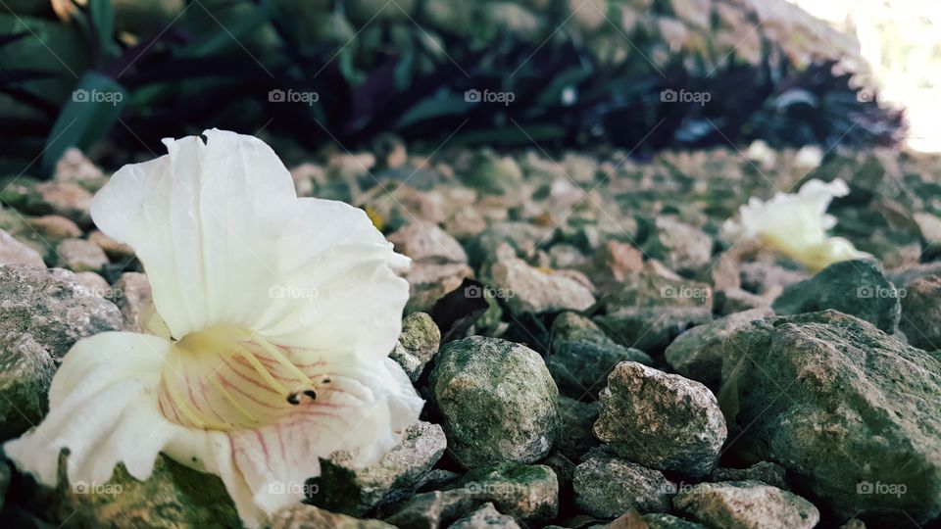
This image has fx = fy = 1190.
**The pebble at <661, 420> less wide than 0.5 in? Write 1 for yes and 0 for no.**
0

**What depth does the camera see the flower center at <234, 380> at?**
about 9 in

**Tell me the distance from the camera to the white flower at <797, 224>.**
about 18 in

